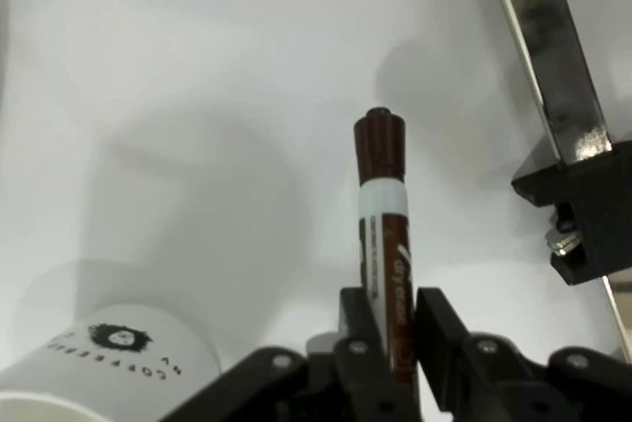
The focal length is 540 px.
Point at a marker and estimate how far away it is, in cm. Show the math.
Position in the image: (384, 250)
Opposite edges: (361, 254), (410, 251)
Span in the image = √((410 − 361)² + (254 − 251)²) = 49 px
True span ≈ 1.5 cm
Depth = focal length × true span / span in the image = 540 × 1.5 / 49 = 16.5 cm
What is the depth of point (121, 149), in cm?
22.2
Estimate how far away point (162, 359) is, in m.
0.203
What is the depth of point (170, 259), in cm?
23.8
